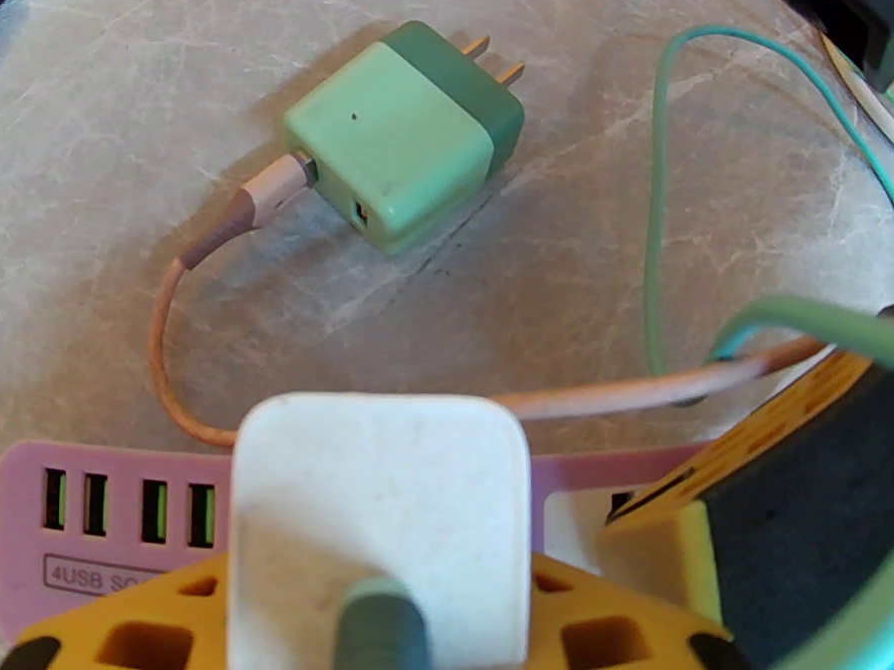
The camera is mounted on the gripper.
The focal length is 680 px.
Q: Sweeping the green charger farther from the purple power strip: fingers go on which side of the green charger, left or right, in the camera view?
A: left
Q: Tracing a straight line with your finger from the purple power strip toward the green charger, do you move right or left?
A: right
